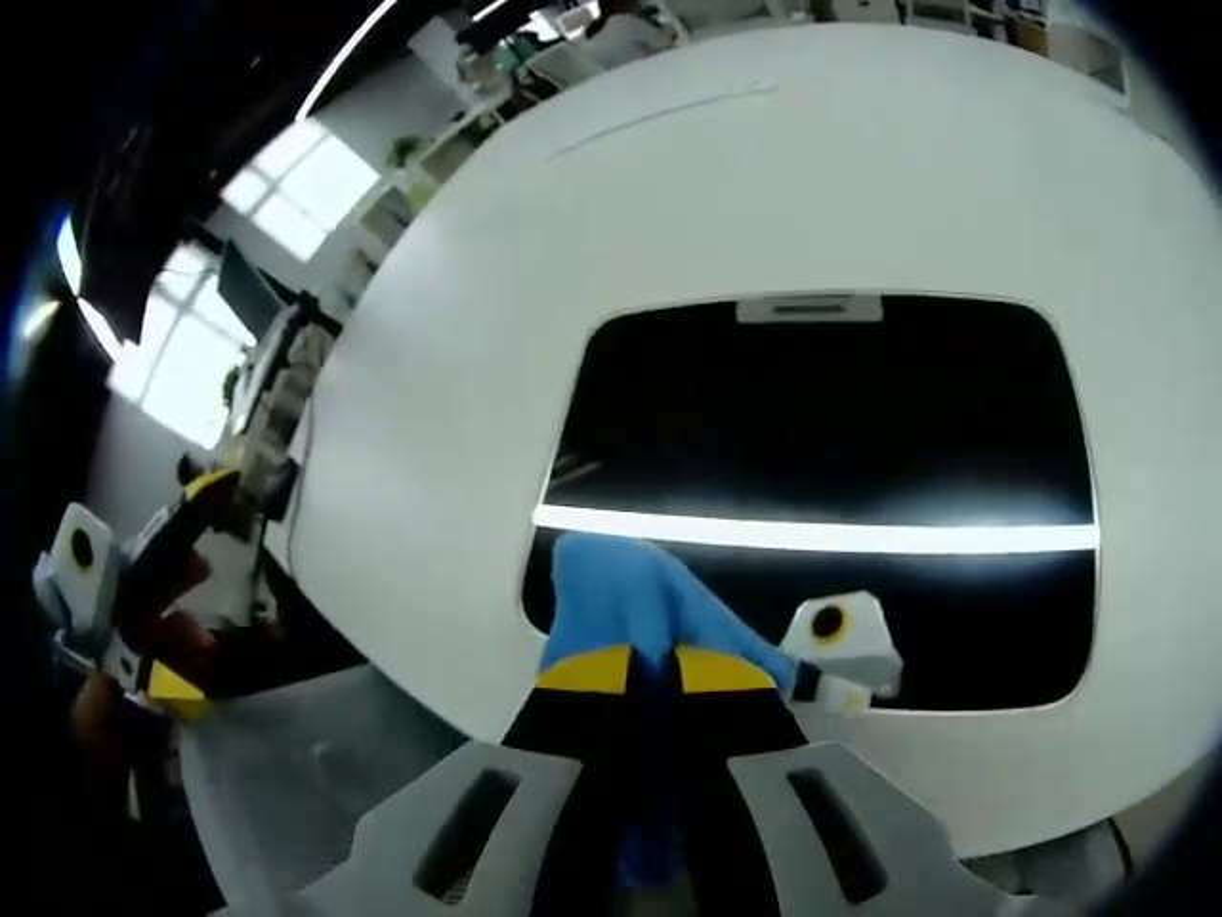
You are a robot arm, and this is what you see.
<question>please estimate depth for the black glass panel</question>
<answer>4.6 inches</answer>
